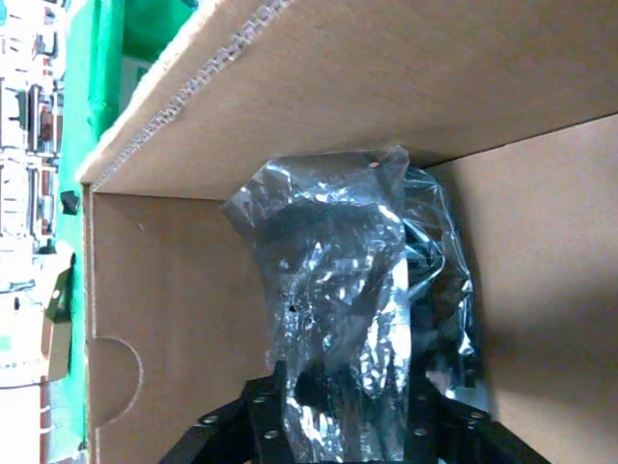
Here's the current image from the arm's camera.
the spot at (156, 363) z distance from camera: 234 millimetres.
the spot at (495, 309) depth estimate: 187 millimetres.
foreground pick, the spot at (85, 98) vs the spot at (536, 400): The spot at (536, 400).
camera-to-spot at (562, 172) distance: 164 millimetres.
the spot at (221, 402) depth estimate: 257 millimetres.
